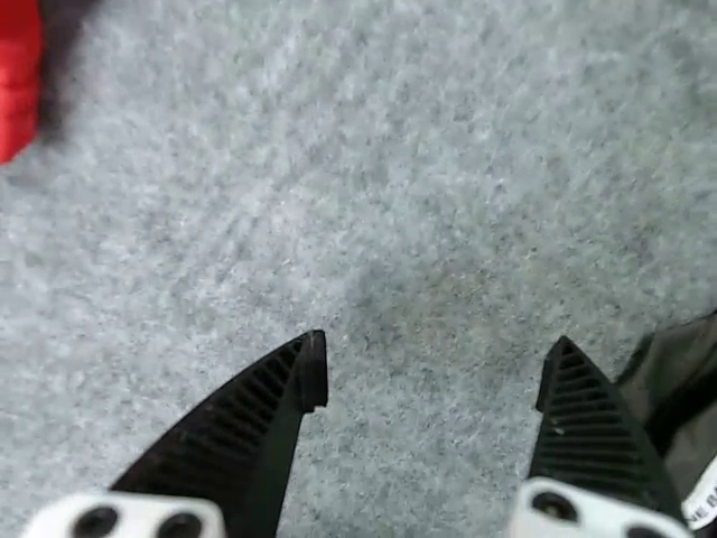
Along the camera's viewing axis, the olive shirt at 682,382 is 6.0 inches out.
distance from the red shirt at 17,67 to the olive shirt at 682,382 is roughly 7.5 inches
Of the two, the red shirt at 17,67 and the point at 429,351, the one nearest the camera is the red shirt at 17,67.
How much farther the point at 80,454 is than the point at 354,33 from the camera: 1.8 inches.
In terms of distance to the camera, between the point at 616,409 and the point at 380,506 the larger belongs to the point at 380,506.
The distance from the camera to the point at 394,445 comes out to 6.4 inches.
